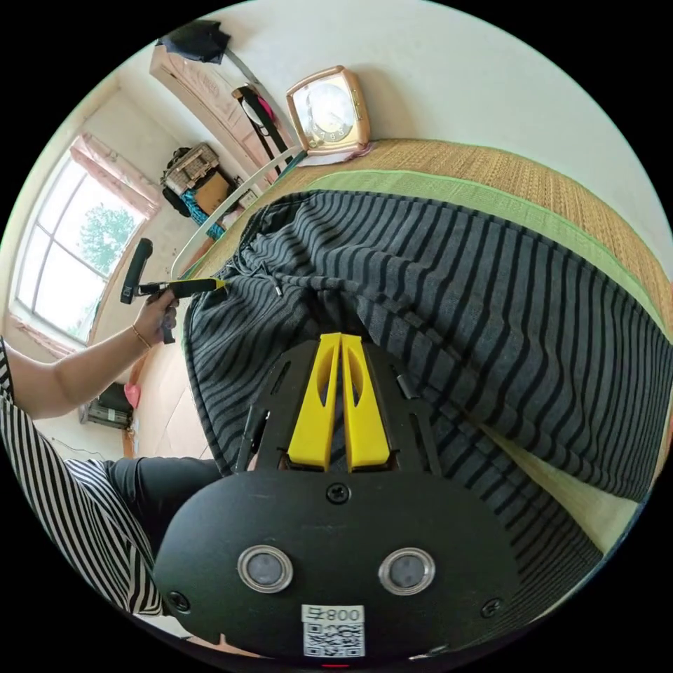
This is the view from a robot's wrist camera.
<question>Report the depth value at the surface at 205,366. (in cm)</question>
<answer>Approximately 30.2 cm.</answer>
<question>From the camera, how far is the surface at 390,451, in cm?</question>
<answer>Approximately 6.1 cm.</answer>
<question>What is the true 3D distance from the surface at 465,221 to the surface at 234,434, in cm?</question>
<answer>Approximately 43.2 cm.</answer>
